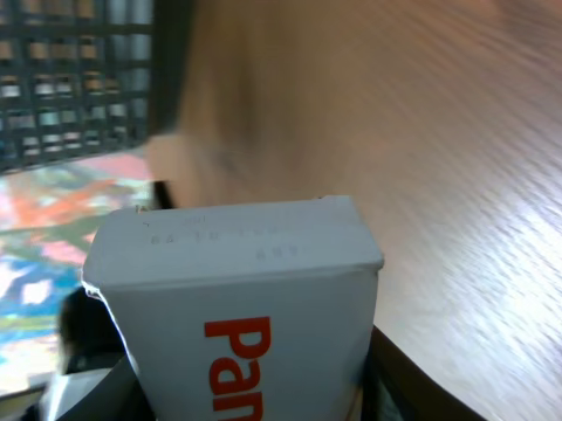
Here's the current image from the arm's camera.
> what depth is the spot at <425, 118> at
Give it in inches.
6.4 in.
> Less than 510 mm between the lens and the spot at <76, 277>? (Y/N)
N.
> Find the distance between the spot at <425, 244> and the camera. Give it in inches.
6.8 in.
